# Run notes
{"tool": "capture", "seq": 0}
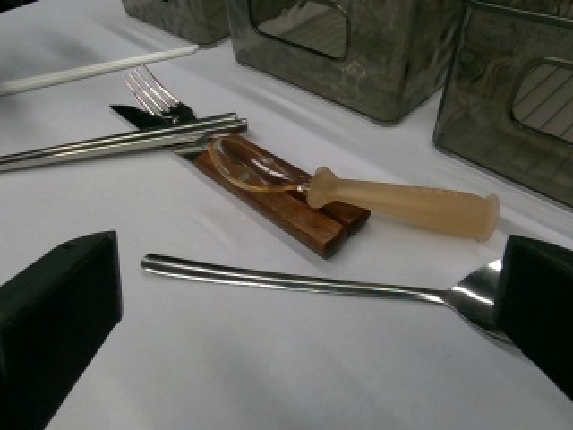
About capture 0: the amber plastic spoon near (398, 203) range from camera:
0.170 m
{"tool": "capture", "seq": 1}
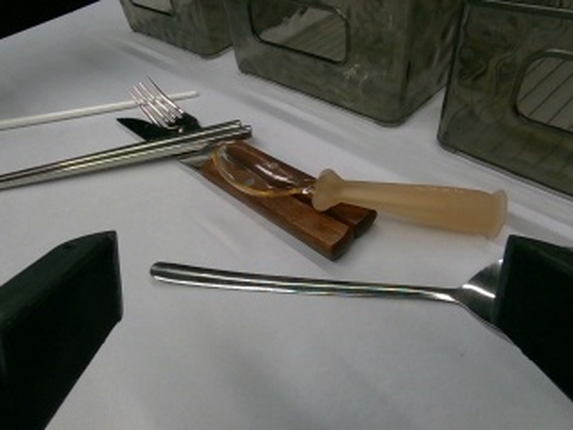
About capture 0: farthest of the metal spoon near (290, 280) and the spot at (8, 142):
The spot at (8, 142)
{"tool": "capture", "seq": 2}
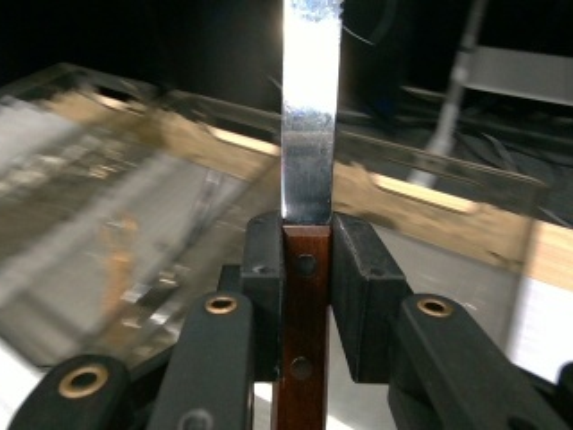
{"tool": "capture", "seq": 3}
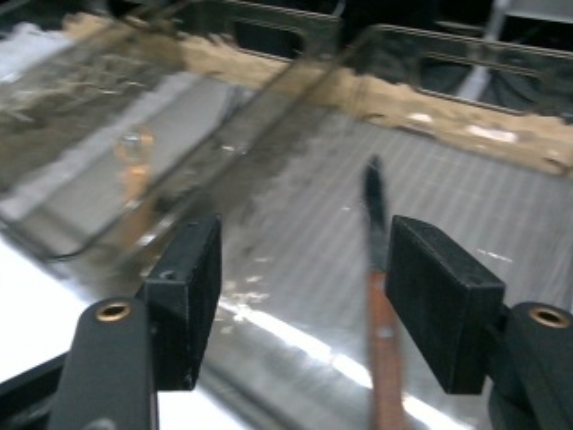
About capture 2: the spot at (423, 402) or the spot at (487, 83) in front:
The spot at (423, 402)
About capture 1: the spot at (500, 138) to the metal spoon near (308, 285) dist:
0.116 m
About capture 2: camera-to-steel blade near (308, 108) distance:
0.089 m
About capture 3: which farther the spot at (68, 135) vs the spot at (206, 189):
The spot at (68, 135)
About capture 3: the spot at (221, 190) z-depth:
0.200 m
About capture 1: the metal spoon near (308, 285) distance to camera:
0.166 m
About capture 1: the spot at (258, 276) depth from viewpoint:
0.172 m
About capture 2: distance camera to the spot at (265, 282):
0.071 m
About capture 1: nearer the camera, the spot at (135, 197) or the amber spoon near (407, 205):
The amber spoon near (407, 205)
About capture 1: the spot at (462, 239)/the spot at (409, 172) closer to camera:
The spot at (462, 239)
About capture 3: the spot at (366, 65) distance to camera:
0.297 m
